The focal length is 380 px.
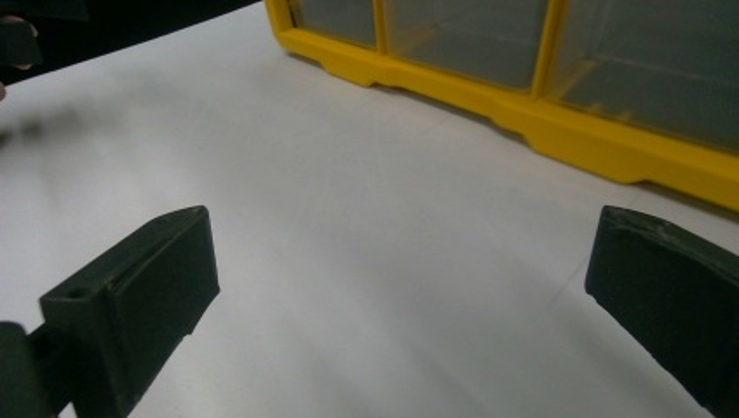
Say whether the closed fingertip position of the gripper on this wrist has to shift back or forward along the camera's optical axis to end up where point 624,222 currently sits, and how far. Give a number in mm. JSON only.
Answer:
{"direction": "back", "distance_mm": 33}

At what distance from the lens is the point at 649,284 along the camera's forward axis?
2.93 inches

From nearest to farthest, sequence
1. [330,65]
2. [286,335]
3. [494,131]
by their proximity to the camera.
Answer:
1. [286,335]
2. [494,131]
3. [330,65]

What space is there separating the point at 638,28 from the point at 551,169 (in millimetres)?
75

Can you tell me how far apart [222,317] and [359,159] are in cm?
12.1

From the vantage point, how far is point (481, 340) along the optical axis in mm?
145

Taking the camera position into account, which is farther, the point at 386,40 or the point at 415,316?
the point at 386,40

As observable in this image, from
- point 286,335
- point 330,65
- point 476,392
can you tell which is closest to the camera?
point 476,392

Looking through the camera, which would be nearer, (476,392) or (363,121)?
(476,392)

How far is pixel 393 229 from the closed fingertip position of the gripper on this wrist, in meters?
0.08

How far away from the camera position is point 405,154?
0.23 meters

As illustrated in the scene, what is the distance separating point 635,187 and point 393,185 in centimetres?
12.3

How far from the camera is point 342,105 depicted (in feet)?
0.94

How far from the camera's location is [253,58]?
1.221ft

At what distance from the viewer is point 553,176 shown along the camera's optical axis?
20.5 centimetres

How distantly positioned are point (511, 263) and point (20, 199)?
298 millimetres

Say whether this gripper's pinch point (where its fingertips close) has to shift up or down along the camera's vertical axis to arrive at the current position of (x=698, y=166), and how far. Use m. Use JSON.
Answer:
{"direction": "up", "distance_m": 0.025}

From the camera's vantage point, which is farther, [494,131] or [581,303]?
[494,131]

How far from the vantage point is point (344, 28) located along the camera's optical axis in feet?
0.98

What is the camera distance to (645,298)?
2.98 inches

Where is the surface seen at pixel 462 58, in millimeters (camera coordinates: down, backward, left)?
(-93, -232, -58)

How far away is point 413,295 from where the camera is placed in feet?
0.53

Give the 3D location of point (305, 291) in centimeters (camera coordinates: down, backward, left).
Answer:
(3.7, -16.9, 2.8)

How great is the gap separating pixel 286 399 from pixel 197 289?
0.07 meters

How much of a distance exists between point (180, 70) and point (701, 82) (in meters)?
0.40

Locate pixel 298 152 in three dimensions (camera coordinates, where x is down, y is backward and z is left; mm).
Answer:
(-37, -248, 46)

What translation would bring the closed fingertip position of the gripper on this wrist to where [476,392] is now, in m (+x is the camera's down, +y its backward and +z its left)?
(0.058, -0.019, -0.029)
